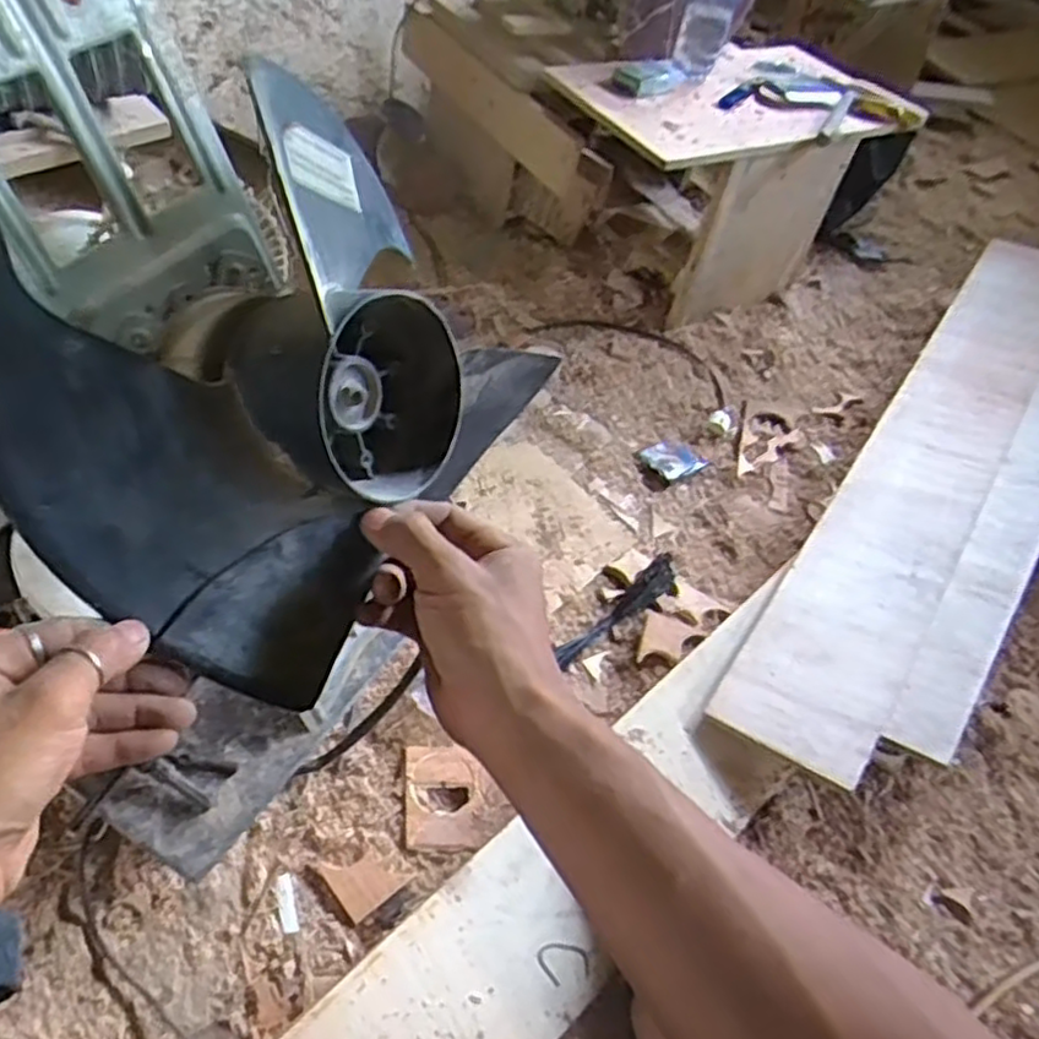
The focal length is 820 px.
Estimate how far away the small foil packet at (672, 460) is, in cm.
118.8
